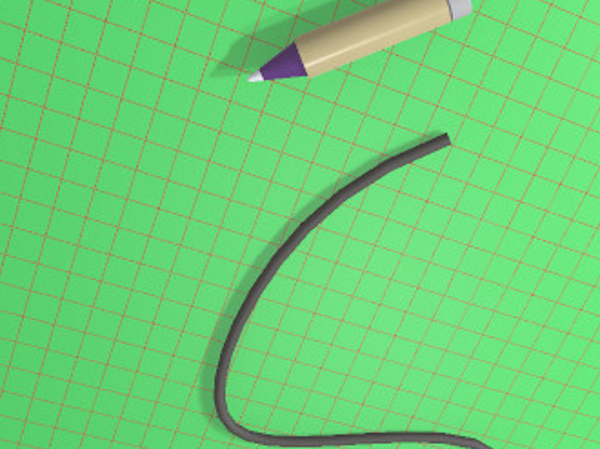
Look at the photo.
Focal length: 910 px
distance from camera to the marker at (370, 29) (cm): 38.5
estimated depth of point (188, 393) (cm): 47.1
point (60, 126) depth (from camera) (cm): 41.0
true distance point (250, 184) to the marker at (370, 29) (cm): 9.2
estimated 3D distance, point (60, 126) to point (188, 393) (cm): 15.1
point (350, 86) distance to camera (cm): 41.3
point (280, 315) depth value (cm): 45.7
